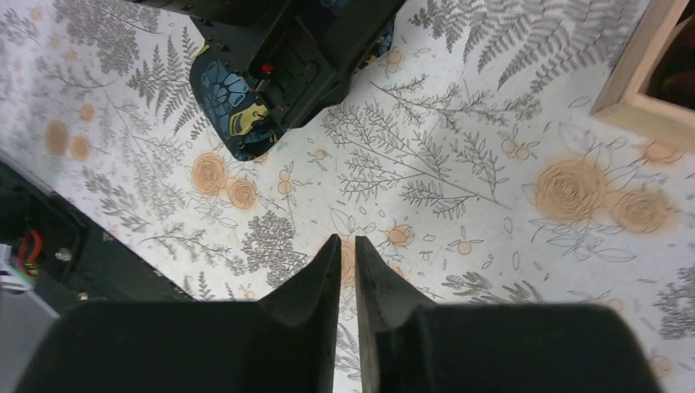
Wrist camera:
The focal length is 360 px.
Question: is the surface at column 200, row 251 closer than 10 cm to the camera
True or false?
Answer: false

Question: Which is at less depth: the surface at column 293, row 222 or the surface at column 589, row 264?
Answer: surface at column 589, row 264

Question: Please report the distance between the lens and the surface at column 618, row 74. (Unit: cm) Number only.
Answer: 20.1

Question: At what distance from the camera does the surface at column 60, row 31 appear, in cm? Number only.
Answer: 39.2

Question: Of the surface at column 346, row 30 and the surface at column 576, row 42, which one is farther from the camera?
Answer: surface at column 576, row 42

